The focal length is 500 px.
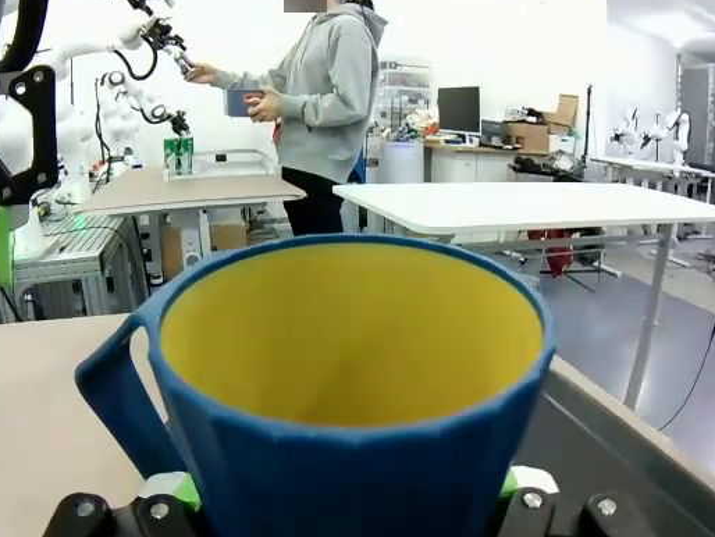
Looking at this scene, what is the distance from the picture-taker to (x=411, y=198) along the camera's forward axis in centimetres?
121.4

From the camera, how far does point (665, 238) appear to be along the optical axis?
1492 millimetres

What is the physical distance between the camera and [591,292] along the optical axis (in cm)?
305.4

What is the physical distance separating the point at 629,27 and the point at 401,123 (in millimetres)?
2596

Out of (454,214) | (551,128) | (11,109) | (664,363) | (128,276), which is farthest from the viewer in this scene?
(551,128)

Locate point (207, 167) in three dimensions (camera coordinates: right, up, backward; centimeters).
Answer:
(-60.1, 40.8, -193.5)

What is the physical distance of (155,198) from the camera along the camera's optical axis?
1223 mm

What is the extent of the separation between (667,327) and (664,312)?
0.819ft

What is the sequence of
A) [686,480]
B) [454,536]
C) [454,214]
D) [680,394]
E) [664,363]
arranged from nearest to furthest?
[454,536] < [686,480] < [454,214] < [680,394] < [664,363]

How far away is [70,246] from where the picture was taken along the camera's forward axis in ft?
4.32

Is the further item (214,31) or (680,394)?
(214,31)

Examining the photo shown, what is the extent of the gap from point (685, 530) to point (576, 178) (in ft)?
10.84

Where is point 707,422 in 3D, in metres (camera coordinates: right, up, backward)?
(1.424, -0.614, -1.622)

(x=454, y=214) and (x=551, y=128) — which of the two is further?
(x=551, y=128)

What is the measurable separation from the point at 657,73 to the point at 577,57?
1488 millimetres

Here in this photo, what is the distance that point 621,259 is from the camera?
3784 millimetres

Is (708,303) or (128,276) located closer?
(128,276)

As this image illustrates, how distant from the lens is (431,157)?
3579mm

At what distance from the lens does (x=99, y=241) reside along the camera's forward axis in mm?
1367

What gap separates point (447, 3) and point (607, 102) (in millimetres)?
1640

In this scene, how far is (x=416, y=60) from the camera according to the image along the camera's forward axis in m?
4.16

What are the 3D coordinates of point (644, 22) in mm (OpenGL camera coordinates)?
(2824, 2458, -3977)

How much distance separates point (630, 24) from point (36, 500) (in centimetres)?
542.9
